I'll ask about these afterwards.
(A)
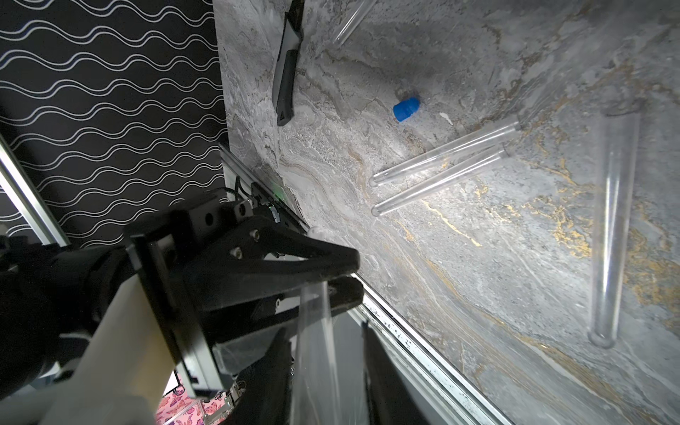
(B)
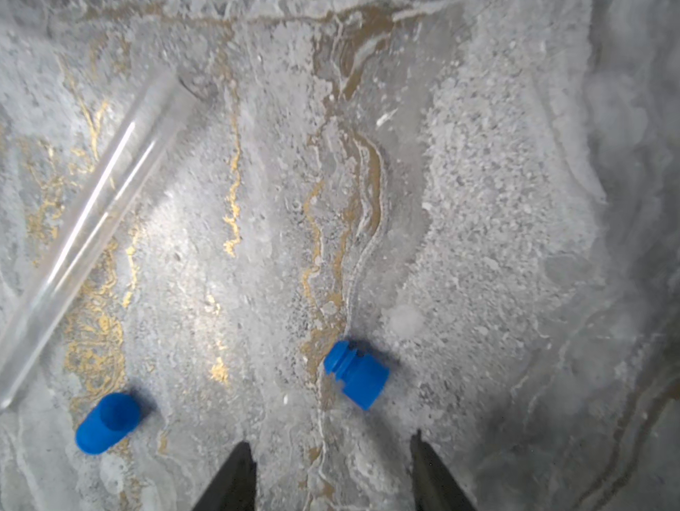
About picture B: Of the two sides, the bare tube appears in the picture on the left.
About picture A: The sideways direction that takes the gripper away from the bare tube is left.
